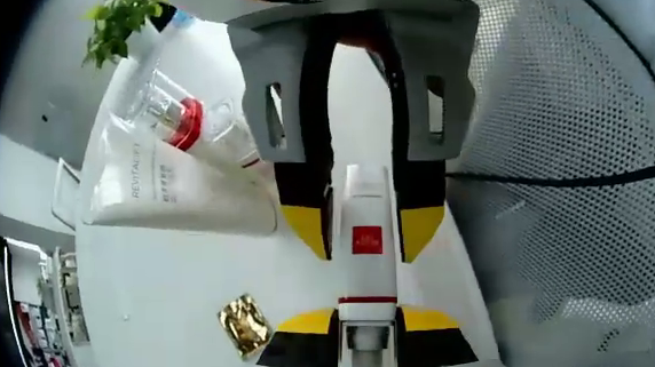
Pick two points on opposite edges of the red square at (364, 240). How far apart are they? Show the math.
Real size ~ 1.5 cm
Opposite edges: (353, 240), (381, 240)
Size in pixels = 381 - 353 = 28 px
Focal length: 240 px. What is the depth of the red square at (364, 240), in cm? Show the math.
Distance = focal length * real size / size in pixels = 240 * 1.5 / 28 = 12.9 cm
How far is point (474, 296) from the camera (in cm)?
18.2
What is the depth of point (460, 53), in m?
0.065
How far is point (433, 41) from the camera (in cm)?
6.3
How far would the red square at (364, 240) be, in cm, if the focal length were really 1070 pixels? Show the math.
Distance = focal length * real size / size in pixels = 1070 * 1.5 / 28 = 57.3 cm
